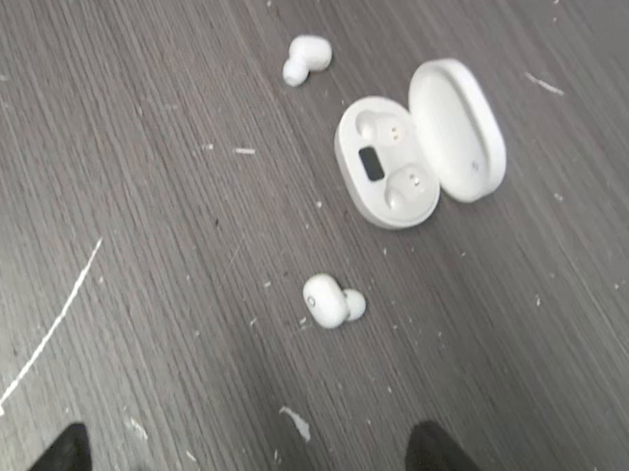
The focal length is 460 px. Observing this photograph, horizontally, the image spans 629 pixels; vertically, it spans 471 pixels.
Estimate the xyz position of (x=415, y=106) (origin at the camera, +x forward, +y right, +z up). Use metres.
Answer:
(0.222, 0.046, 0.058)

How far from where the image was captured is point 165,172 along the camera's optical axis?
0.21 m

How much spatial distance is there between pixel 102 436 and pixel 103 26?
0.574 ft

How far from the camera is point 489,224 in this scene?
0.25m

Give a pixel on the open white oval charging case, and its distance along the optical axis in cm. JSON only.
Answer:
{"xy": [384, 163], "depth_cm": 21.6}

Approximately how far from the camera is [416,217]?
0.22 m

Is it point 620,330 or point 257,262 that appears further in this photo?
point 620,330

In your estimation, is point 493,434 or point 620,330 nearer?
point 493,434

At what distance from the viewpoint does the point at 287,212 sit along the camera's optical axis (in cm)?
21.8

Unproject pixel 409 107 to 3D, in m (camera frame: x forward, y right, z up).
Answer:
(0.248, 0.048, 0.064)

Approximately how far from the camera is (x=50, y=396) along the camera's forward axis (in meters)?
0.18

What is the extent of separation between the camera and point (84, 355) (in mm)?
184

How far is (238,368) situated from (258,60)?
140 mm

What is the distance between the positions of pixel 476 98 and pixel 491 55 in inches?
3.76

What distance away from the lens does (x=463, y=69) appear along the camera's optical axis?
7.74 inches

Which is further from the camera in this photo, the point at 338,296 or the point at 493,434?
the point at 493,434

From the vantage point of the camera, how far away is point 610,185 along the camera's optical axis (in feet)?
0.89

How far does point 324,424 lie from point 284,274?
2.37 inches
